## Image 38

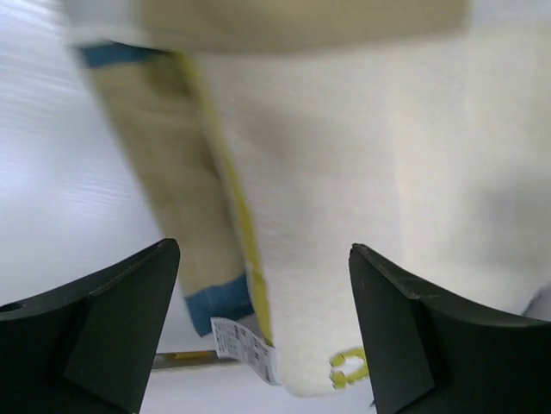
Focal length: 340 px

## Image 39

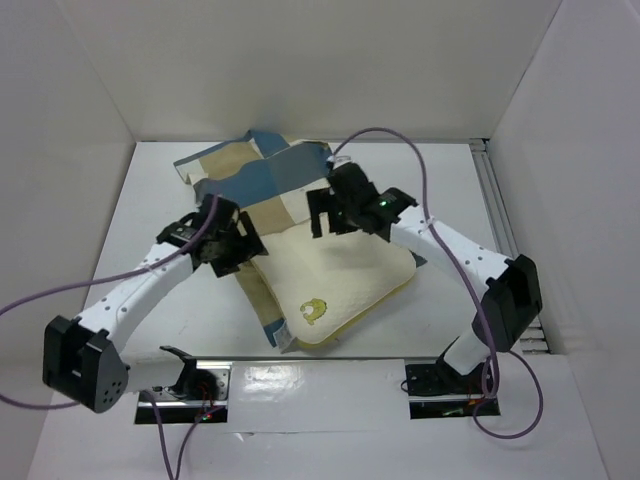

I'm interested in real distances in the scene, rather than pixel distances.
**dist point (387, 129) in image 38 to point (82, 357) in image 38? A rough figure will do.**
7 inches

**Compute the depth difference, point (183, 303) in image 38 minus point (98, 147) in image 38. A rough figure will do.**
3 inches

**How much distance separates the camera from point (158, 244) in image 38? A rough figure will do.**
5 inches

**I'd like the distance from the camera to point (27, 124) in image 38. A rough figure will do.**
8 inches

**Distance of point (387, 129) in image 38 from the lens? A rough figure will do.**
8 inches

